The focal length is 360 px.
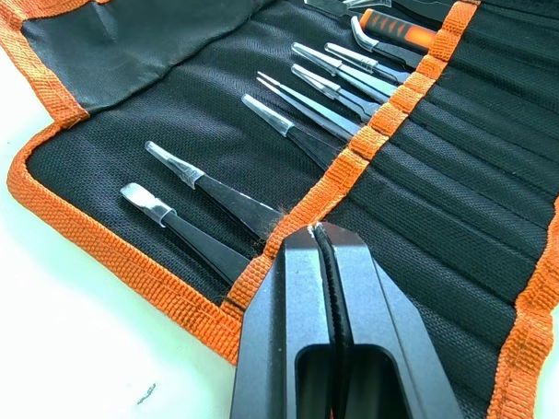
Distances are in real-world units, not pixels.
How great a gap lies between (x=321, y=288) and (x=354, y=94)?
0.095 m

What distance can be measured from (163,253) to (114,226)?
0.016m

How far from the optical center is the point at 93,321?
0.097m

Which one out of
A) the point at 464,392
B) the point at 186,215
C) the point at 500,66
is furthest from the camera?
the point at 500,66

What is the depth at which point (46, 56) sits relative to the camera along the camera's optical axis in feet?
0.448

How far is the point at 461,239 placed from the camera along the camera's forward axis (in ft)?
0.355

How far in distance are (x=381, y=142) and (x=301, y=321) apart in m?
0.085

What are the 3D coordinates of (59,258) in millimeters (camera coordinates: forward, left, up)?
(106, 65, -14)

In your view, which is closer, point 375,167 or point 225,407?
point 225,407

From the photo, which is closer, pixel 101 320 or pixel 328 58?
pixel 101 320

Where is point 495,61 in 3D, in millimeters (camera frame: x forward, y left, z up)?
(146, -88, 61)

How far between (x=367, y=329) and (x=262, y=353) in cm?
1.8

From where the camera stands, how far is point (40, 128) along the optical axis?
12.2cm

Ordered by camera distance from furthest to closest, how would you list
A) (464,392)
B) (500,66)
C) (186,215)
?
1. (500,66)
2. (186,215)
3. (464,392)

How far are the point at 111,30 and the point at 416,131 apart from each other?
129 millimetres

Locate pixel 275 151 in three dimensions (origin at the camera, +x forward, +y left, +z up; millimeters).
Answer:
(128, 1, 20)

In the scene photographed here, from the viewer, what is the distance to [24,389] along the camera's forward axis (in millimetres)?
87

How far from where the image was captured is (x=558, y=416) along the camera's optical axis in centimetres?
8.5

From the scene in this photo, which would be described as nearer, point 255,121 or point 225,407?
point 225,407

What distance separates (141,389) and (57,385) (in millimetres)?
21

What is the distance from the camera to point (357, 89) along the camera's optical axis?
139 millimetres

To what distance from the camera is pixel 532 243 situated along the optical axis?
0.105 meters

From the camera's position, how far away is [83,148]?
0.390 ft
